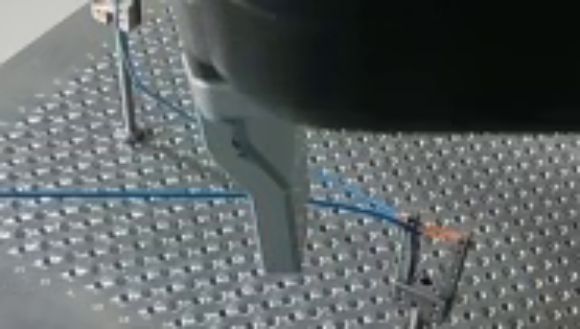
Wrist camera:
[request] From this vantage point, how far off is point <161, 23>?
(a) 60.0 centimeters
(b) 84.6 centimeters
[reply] (b) 84.6 centimeters
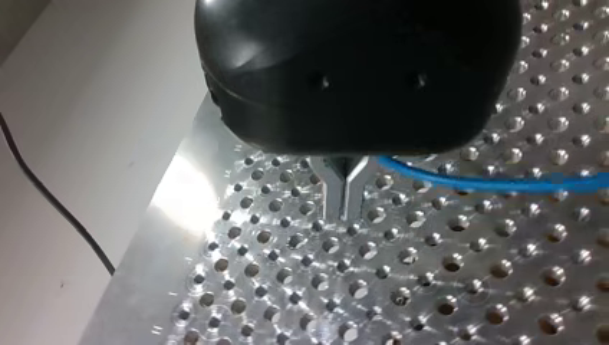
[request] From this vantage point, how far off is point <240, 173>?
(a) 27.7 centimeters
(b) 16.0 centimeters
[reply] (a) 27.7 centimeters
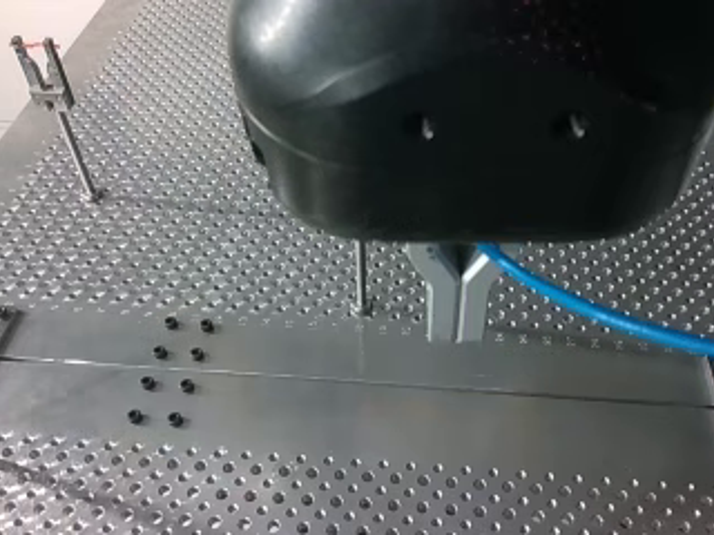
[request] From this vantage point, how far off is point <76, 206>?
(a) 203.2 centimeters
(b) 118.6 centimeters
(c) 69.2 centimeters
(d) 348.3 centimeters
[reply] (c) 69.2 centimeters
